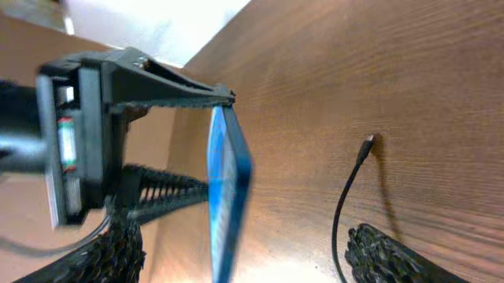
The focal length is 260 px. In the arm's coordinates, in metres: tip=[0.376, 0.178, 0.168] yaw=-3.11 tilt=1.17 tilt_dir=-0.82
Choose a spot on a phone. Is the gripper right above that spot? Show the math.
Phone: at (228, 189)
Spot straight below the gripper: (454, 232)
Gap right in the picture ≈ -0.013 m
Gap up in the picture ≈ 0.018 m
Picture right, in the arm's axes = (cos(yaw), sin(yaw)) = (cos(-3.11), sin(-3.11)) = (-1.000, -0.032)
Picture up, in the arm's axes = (-sin(yaw), cos(yaw)) = (0.032, -1.000)
Move = gap right × picture right + gap up × picture up = -0.013 × (-1.000, -0.032) + 0.018 × (0.032, -1.000) = (0.014, -0.018) m
Target = tip + move = (0.376, 0.178) + (0.014, -0.018) = (0.390, 0.160) m
Length of the move = √(0.014² + (-0.018)²) = 0.023 m
Lined up (within 0.02 m)? 0.023 ≥ 0.02, so no
